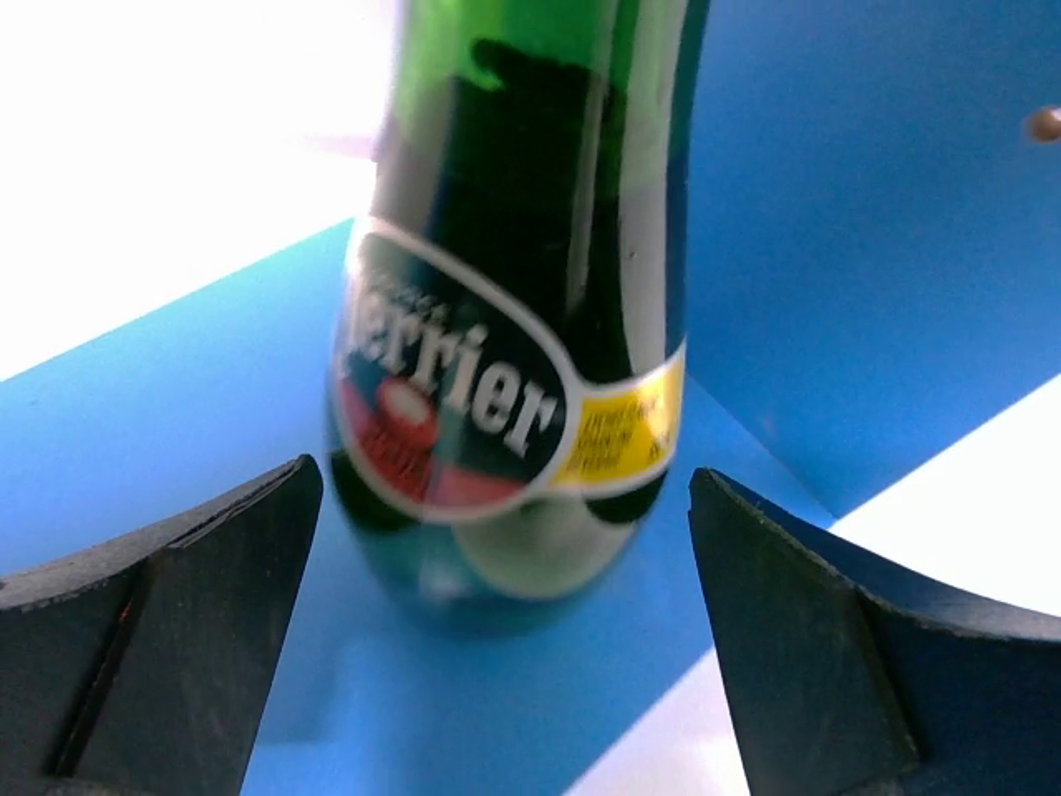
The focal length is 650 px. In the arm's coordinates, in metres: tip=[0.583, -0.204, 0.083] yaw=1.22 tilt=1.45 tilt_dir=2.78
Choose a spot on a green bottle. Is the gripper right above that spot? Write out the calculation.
Green bottle: at (473, 415)
Going straight down, the gripper lands at: (486, 556)
Error right in the image ≈ -0.009 m
Error up in the image ≈ -0.020 m (measured parallel to the ground, though from here the point appears above the landing spot)
Image right, in the arm's axes = (cos(yaw), sin(yaw)) = (cos(1.22), sin(1.22)) = (0.344, 0.939)
Image up, in the arm's axes = (-sin(yaw), cos(yaw)) = (-0.939, 0.344)
Move = error right × image right + error up × image up = -0.009 × (0.344, 0.939) + (-0.020) × (-0.939, 0.344) = (0.016, -0.015) m
Target = tip + move = (0.583, -0.204) + (0.016, -0.015) = (0.599, -0.219) m
Length of the move = √(0.016² + (-0.015)²) = 0.022 m
Lined up (within 0.02 m)? 0.022 ≥ 0.02, so no
